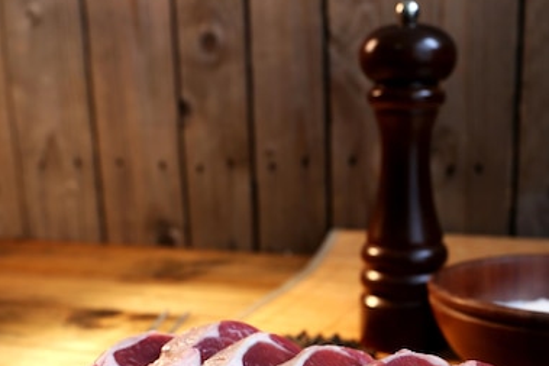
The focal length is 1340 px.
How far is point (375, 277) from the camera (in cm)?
88.4
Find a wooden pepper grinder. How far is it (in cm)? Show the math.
Pixel: (403, 183)
Edges: (397, 347), (409, 0)
Size in the image = sqrt((409 - 397)^2 + (347 - 0)^2) = 347 px
True size ≈ 22.6 cm
Depth = focal length * true size / size in the image = 1340 * 22.6 / 347 = 87.3 cm
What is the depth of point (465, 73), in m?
1.150
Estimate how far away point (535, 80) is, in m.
1.133
